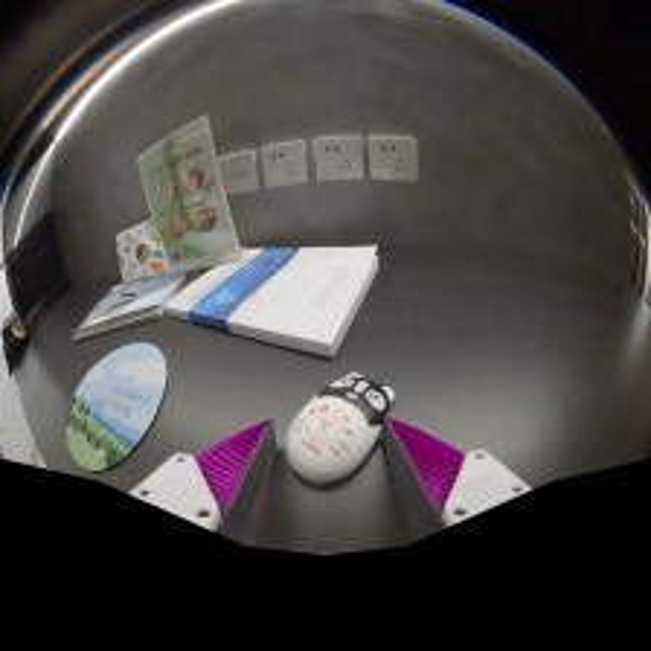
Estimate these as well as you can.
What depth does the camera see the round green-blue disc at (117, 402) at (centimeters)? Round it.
Its depth is about 23 centimeters.
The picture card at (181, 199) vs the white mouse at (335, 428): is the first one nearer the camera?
No.
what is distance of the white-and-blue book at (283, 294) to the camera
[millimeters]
Close to 340 millimeters.
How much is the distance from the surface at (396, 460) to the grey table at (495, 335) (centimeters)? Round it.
roughly 23 centimeters
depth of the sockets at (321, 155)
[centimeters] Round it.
Maybe 40 centimeters.
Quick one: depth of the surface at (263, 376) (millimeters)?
The depth is 260 millimeters.
